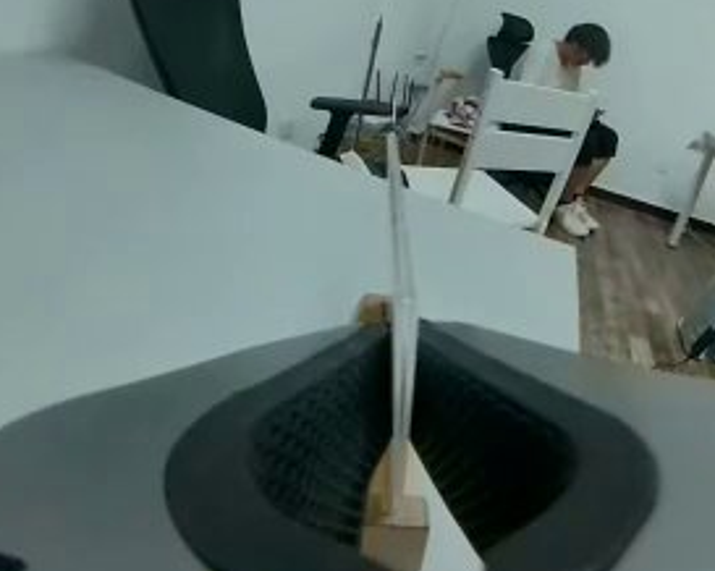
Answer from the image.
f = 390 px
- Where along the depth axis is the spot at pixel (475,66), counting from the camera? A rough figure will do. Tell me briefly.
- The depth is 2.1 m.
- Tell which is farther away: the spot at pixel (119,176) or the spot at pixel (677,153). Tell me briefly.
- My answer is the spot at pixel (677,153).
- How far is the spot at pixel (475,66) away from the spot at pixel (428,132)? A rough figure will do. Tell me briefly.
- Just about 0.8 m.
